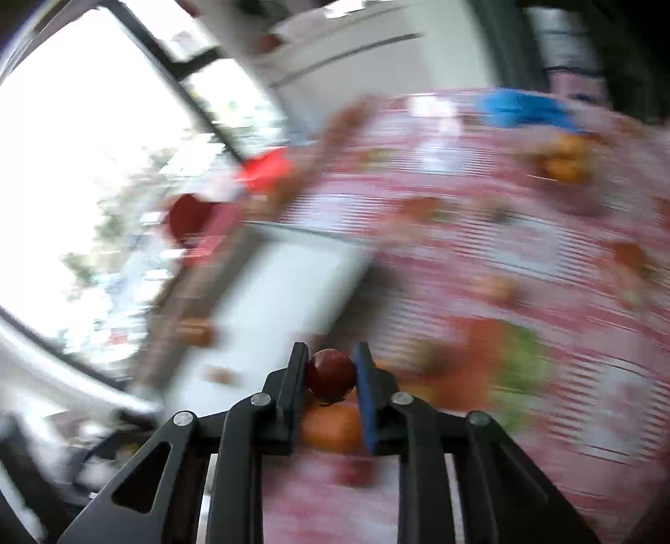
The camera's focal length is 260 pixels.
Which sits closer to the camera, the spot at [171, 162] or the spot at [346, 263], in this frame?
spot at [346, 263]
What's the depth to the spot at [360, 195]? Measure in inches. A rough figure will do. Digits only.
14
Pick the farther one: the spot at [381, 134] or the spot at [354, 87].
spot at [354, 87]
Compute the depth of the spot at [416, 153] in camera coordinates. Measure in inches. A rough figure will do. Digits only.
13
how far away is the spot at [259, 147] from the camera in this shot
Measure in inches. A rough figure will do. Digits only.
71
